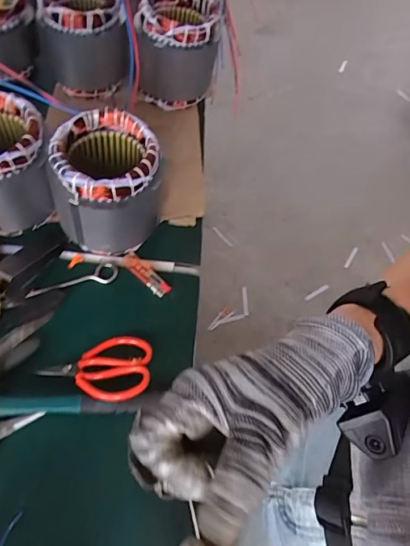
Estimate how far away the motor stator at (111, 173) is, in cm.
57.7
